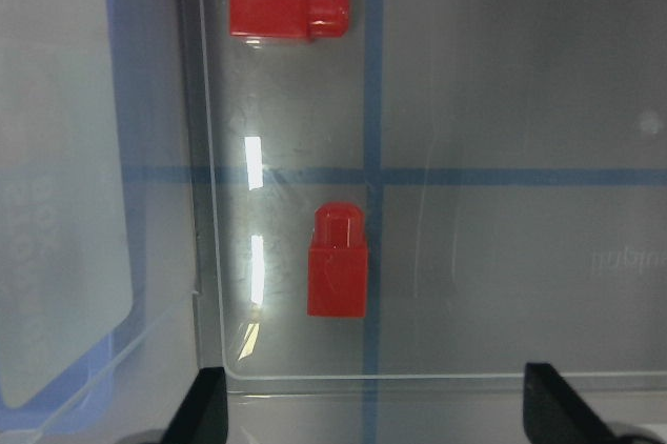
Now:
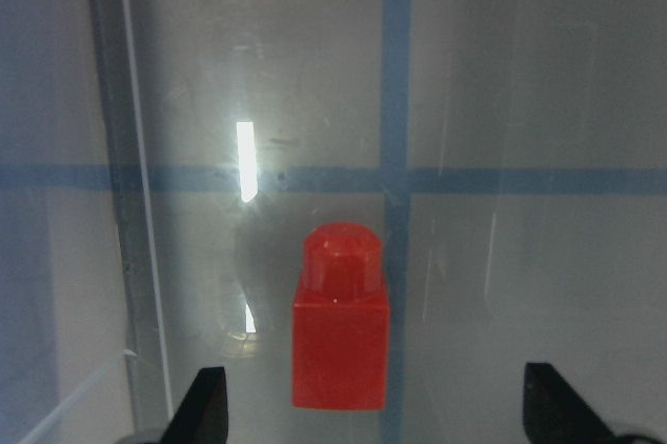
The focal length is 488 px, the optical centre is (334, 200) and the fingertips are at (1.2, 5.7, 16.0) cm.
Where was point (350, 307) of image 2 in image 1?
[344, 251]
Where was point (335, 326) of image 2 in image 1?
[334, 263]
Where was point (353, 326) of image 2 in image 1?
[345, 263]
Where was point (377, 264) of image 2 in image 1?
[361, 226]
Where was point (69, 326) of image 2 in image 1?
[157, 274]
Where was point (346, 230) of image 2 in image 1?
[342, 206]
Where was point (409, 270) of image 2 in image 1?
[383, 236]
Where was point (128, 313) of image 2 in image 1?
[196, 265]
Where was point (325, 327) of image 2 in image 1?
[329, 264]
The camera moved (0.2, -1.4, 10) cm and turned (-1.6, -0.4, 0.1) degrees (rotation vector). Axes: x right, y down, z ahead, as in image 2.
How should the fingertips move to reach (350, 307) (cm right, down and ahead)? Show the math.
Match in image 1: (344, 251)
Lens distortion: small
With the camera's turn undone = (344, 251) rotated by (1.6, 0.4, -0.1) degrees = (347, 237)
Parallax in y = 237 - 307 = -70 px
Pixels from centre = 237 - 200 = 37 px
Depth = (focal length * move down - pixels from centre * move ahead) / parallax = (488 * (-1.4) - 37 * 10) / (-70) = (-683.2 - 370) / (-70) = -1053.2 / (-70) = 15.0 cm
Right of the camera = (x - centre x) * depth / focal length = (350 - 334) * 15.0 / 488 = 0.5 cm
Down from the camera = (y - centre y) * depth / focal length = (307 - 200) * 15.0 / 488 = 3.3 cm
Offset = (right, down, depth) - fingertips = (0.5, 3.3, 15.0) - (1.2, 5.7, 16.0) = (-0.7, -2.4, -1.0) cm
Between the fingers? no
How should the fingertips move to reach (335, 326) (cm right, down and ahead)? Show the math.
Match in image 1: (334, 263)
Lens distortion: small
With the camera's turn undone = (334, 263) rotated by (1.6, 0.4, -0.1) degrees = (337, 249)
Parallax in y = 249 - 326 = -77 px
Pixels from centre = 249 - 200 = 49 px
Depth = (focal length * move down - pixels from centre * move ahead) / parallax = (488 * (-1.4) - 49 * 10) / (-77) = (-683.2 - 490) / (-77) = -1173.2 / (-77) = 15.2 cm
Right of the camera = (x - centre x) * depth / focal length = (335 - 334) * 15.2 / 488 = 0.0 cm
Down from the camera = (y - centre y) * depth / focal length = (326 - 200) * 15.2 / 488 = 3.9 cm
Offset = (right, down, depth) - fingertips = (0.0, 3.9, 15.2) - (1.2, 5.7, 16.0) = (-1.2, -1.8, -0.8) cm
Between the fingers? no
